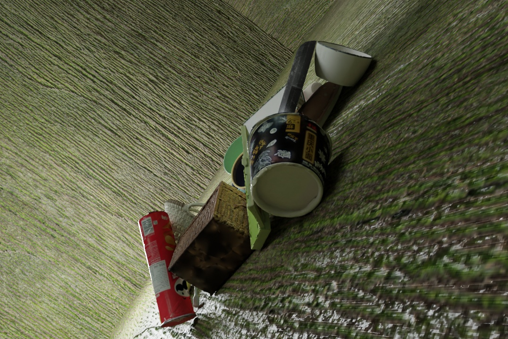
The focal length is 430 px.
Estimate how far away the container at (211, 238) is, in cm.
85.8
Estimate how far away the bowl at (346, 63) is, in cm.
87.5
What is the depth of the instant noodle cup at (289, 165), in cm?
65.5
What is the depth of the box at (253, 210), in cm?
76.5
